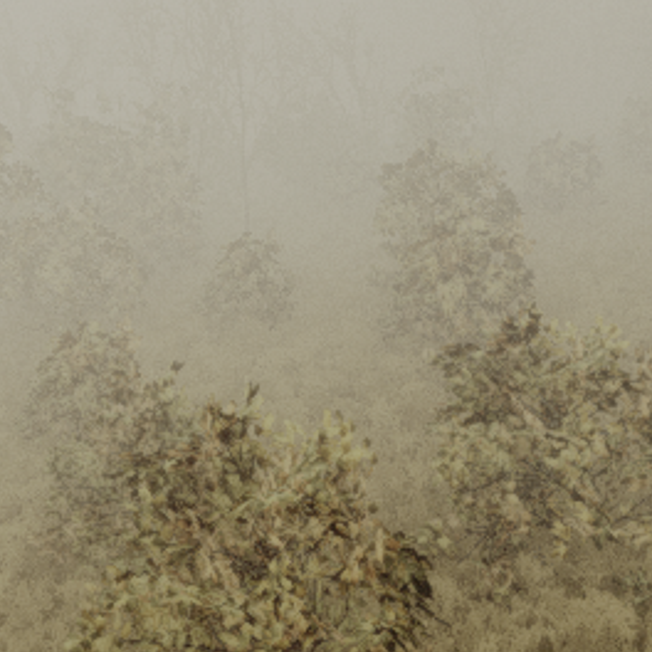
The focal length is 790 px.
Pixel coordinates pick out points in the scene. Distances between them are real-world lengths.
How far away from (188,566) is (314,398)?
21.7 feet

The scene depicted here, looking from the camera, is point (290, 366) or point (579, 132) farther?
point (579, 132)

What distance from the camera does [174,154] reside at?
21922mm

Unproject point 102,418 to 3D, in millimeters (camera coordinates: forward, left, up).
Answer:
(8936, 2538, -1001)

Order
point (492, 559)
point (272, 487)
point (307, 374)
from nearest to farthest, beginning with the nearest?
point (272, 487) < point (492, 559) < point (307, 374)

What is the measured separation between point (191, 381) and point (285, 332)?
10.5 feet

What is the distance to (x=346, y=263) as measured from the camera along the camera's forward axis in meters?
22.6

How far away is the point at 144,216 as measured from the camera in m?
21.3

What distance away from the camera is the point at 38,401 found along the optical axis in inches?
504

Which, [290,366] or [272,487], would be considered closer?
[272,487]

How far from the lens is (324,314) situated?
18250 millimetres

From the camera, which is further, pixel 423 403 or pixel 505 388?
pixel 423 403

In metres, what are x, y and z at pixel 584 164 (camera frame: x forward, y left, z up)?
(26.82, -8.13, 5.43)

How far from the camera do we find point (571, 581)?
1009 cm

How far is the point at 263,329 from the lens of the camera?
17.5 m

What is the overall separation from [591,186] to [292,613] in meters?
22.8

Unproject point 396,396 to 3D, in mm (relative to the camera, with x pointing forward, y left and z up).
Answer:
(13063, -972, -963)

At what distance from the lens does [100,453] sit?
8.53 m

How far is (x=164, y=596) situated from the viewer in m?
6.22

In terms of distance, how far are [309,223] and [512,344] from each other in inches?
770

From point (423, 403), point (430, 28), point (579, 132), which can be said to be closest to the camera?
point (423, 403)

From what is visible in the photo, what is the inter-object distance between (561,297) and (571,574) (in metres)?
9.19
